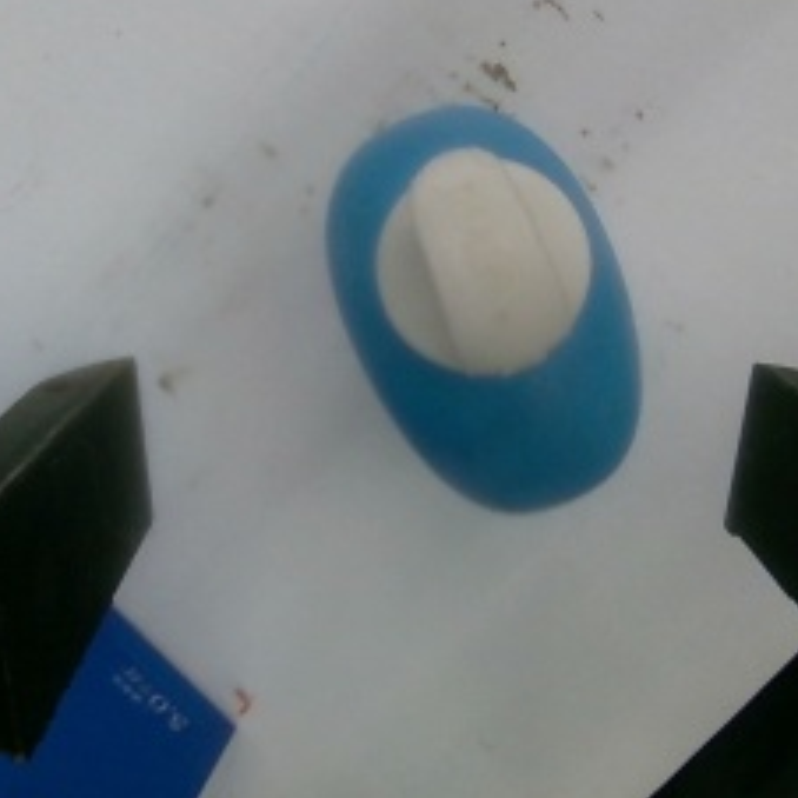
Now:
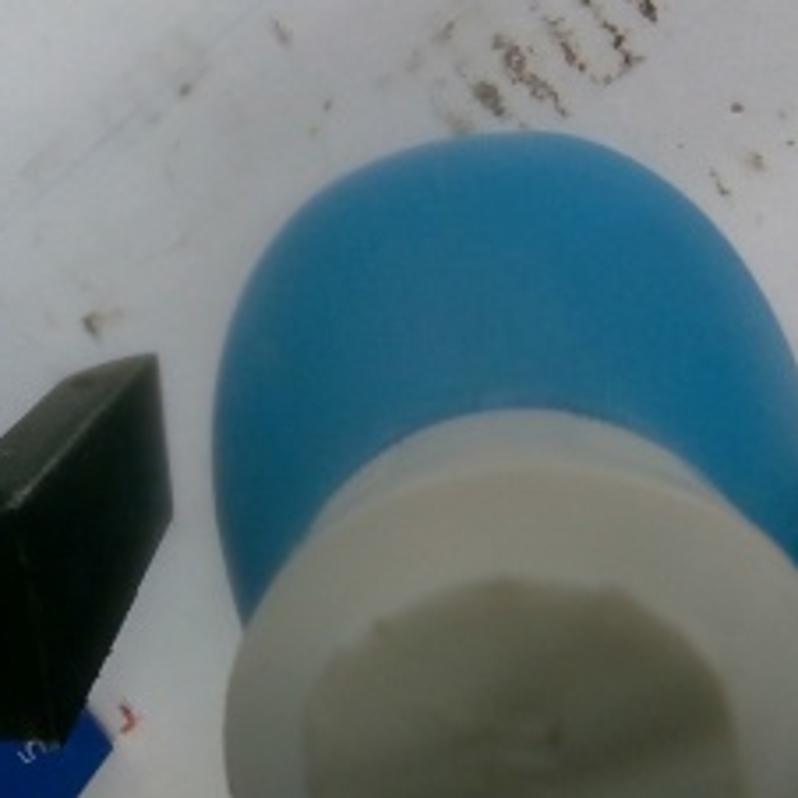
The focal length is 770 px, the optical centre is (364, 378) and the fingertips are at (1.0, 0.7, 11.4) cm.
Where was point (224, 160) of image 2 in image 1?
[243, 244]
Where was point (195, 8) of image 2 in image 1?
[205, 147]
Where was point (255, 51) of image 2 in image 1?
[253, 166]
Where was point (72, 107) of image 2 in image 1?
[128, 231]
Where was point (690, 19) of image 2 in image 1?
[537, 84]
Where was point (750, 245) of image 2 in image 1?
[620, 220]
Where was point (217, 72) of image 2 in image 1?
[228, 186]
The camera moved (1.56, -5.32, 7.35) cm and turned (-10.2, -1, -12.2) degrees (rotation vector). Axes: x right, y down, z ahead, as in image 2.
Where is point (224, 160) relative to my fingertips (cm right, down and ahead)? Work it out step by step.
Match in image 1: (243, 244)
Lens distortion: small
With the camera's turn undone = (243, 244) rotated by (10.2, 1, 12.2) degrees = (298, 75)
Parallax in y = 75 - 160 = -85 px
Pixels from centre = 75 - 378 = -303 px
Depth = (focal length * move down - pixels from centre * move ahead) / parallax = (770 * (-5.32) - (-303) * 7.35) / (-85) = (-4096.4 - (-2227.05)) / (-85) = -1869.35 / (-85) = 22.0 cm
Right of the camera = (x - centre x) * depth / focal length = (224 - 364) * 22.0 / 770 = -4.0 cm
Down from the camera = (y - centre y) * depth / focal length = (160 - 378) * 22.0 / 770 = -6.2 cm
Offset = (right, down, depth) - fingertips = (-4.0, -6.2, 22.0) - (1.0, 0.7, 11.4) = (-5.0, -6.9, 10.6) cm
Between the fingers? no
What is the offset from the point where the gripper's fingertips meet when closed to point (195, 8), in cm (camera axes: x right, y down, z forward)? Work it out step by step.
Match in image 1: (205, 147)
Lens distortion: small
With the camera's turn undone = (205, 147) rotated by (10.2, 1, 12.2) degrees = (279, -41)
Parallax in x = 279 - 195 = 84 px
Pixels from centre = 279 - 364 = -85 px
Depth = (focal length * move right - pixels from centre * move ahead) / parallax = (770 * 1.56 - (-85) * 7.35) / 84 = (1201.2 - (-624.75)) / 84 = 1825.95 / 84 = 21.7 cm
Right of the camera = (x - centre x) * depth / focal length = (195 - 364) * 21.7 / 770 = -4.8 cm
Down from the camera = (y - centre y) * depth / focal length = (8 - 378) * 21.7 / 770 = -10.4 cm
Offset = (right, down, depth) - fingertips = (-4.8, -10.4, 21.7) - (1.0, 0.7, 11.4) = (-5.8, -11.1, 10.3) cm
Between the fingers? no
